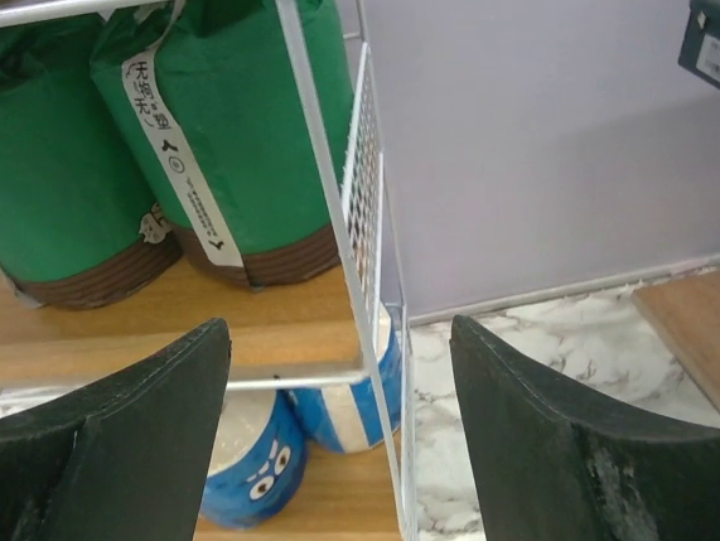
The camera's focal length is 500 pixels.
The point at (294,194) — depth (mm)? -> Around 218 mm.
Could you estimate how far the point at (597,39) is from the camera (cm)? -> Roughly 37.1 cm from the viewpoint.
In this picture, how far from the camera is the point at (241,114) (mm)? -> That's 186 mm.
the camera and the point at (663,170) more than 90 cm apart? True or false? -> False.
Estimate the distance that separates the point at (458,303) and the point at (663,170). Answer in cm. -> About 23.7 cm, straight-line.
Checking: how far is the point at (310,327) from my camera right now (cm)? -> The point at (310,327) sits about 22.8 cm away.
